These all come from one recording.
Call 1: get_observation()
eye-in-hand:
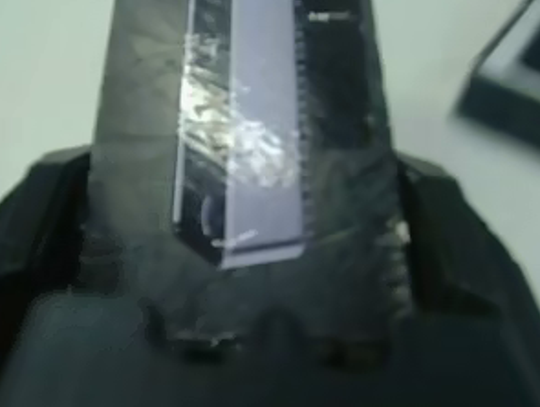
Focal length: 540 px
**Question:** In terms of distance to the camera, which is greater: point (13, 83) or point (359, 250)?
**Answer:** point (13, 83)

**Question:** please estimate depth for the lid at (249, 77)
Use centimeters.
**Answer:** 10.4

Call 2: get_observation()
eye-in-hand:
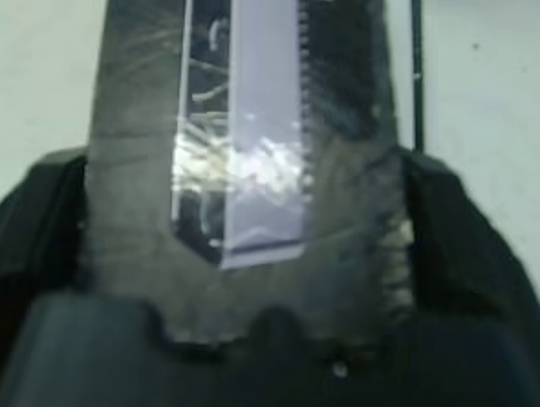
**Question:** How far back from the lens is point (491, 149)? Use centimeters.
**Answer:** 16.3

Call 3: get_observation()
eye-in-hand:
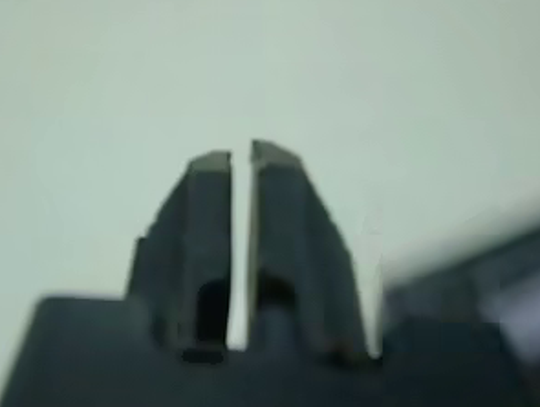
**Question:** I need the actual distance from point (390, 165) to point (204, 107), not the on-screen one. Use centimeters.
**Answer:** 10.5

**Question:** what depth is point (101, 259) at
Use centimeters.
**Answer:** 19.6

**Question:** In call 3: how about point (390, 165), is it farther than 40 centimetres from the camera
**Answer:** No.

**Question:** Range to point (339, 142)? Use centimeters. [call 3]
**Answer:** 27.2

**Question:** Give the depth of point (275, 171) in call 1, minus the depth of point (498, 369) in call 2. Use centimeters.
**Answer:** 3.8

